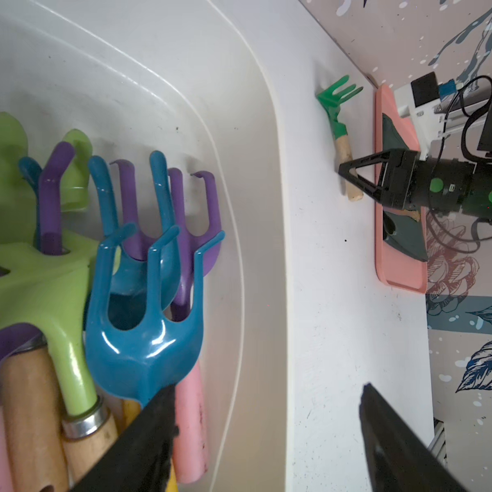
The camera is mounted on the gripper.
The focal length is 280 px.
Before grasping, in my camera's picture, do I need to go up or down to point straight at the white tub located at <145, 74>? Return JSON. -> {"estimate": "up"}
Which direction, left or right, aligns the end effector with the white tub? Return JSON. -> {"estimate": "left"}
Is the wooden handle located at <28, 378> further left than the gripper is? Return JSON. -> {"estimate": true}
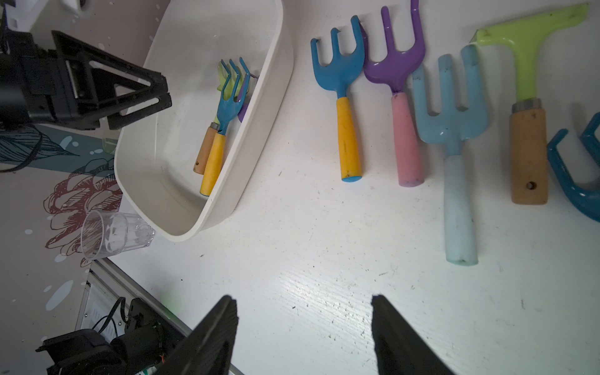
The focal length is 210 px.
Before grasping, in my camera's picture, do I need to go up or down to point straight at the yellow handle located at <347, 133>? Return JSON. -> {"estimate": "up"}
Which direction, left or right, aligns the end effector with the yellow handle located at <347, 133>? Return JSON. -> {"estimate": "right"}
